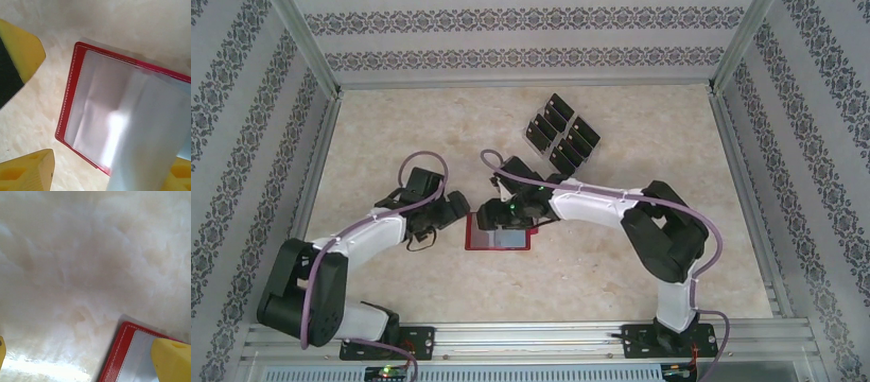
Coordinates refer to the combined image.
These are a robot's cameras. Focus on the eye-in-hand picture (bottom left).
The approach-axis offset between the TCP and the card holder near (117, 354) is 2.8 cm.
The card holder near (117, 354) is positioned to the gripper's right.
